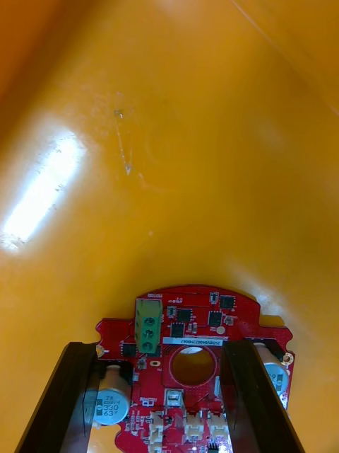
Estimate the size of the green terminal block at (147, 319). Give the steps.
Physical size: about 2.3 cm
Edges: (146, 353), (149, 300)
Apparent size = sqrt((149 - 146)^2 + (353 - 300)^2) = 53 px
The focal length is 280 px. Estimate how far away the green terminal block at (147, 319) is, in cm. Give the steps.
Depth = focal length * physical size / apparent size = 280 * 2.3 / 53 = 12.2 cm
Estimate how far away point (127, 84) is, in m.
0.097
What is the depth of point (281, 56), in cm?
9.5
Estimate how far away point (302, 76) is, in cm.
9.7
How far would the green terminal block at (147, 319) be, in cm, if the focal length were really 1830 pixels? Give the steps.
Depth = focal length * physical size / apparent size = 1830 * 2.3 / 53 = 79.4 cm
